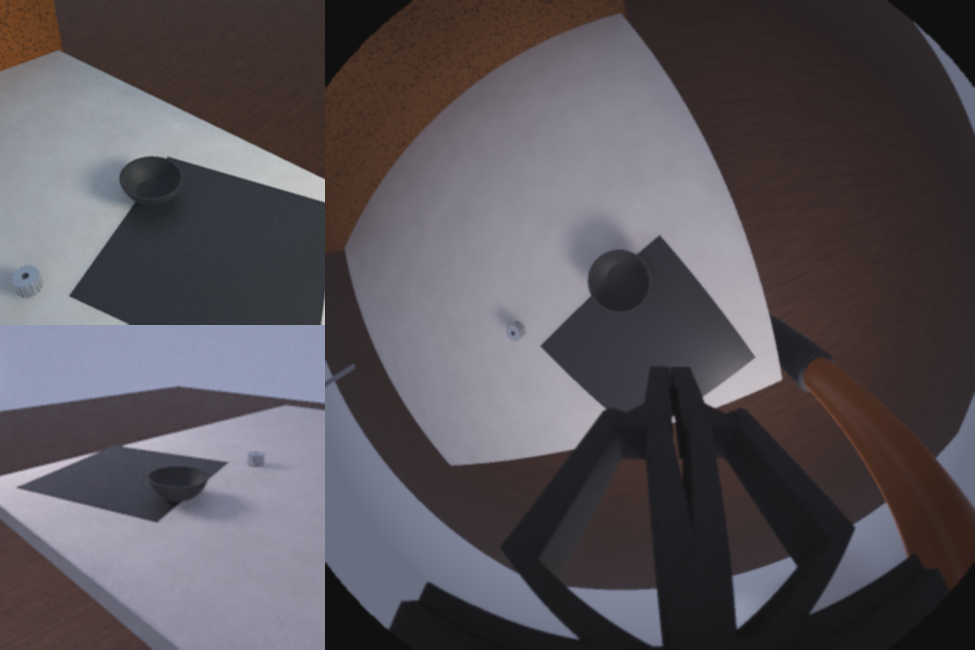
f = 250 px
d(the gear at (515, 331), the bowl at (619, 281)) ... 195 mm.
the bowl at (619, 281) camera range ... 371 mm.
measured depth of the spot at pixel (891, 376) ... 1167 mm.
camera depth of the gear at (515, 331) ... 379 mm.
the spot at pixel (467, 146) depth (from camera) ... 293 mm.
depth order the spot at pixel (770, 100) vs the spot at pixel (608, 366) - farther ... The spot at pixel (770, 100).
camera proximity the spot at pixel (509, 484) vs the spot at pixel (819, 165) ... The spot at pixel (819, 165).
